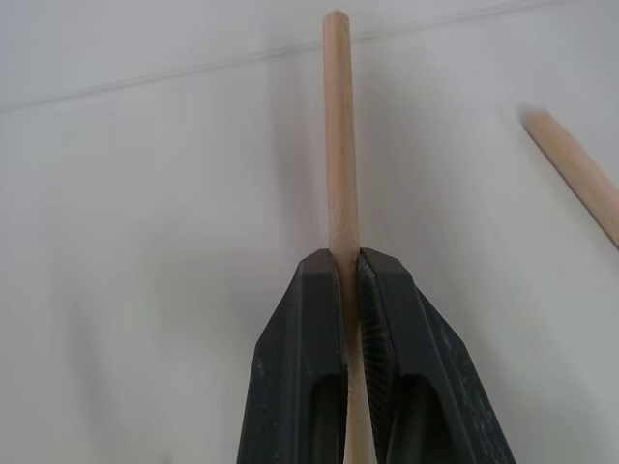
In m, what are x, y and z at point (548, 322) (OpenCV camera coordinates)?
(0.078, 0.029, 0.123)

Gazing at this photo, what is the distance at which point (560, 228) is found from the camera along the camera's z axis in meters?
0.14

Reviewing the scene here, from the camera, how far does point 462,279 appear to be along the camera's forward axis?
129 millimetres

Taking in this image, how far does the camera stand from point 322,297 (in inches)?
2.79

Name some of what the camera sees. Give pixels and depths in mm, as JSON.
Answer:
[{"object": "wooden chopstick", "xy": [338, 146], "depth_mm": 102}]

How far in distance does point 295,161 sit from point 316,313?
0.283 ft

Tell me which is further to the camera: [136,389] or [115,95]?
[115,95]

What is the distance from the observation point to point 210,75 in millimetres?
161

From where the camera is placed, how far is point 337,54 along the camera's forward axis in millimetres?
109

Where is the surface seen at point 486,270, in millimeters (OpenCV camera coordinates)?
(60, 13, 130)

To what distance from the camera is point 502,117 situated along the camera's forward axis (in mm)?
153

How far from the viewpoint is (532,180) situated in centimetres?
14.3

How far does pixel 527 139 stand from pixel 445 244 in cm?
5.9

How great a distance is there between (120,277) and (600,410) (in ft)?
0.51

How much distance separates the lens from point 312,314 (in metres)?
0.07

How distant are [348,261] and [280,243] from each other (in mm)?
41
